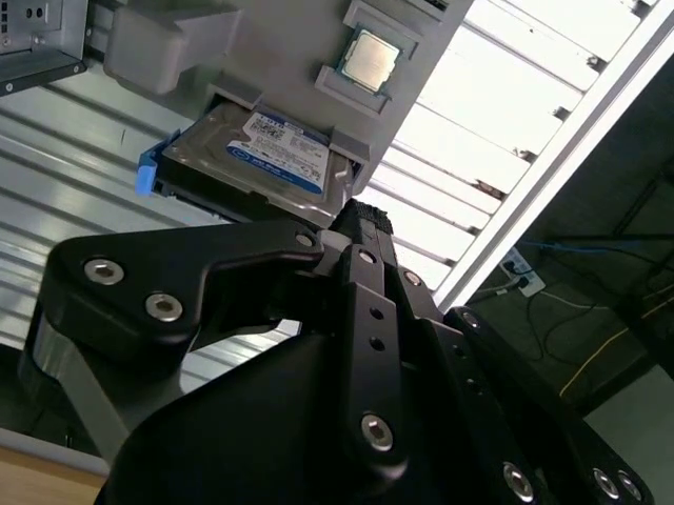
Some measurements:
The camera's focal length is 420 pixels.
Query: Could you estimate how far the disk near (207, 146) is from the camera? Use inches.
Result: 8.8 inches.
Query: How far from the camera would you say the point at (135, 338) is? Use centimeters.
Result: 6.6 centimeters.
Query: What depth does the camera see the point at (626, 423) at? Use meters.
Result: 1.592 meters.
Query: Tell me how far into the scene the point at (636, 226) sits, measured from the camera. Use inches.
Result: 49.9 inches.
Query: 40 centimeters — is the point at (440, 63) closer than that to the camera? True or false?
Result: True.
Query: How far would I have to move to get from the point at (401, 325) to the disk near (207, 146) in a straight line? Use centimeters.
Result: 15.9 centimeters.
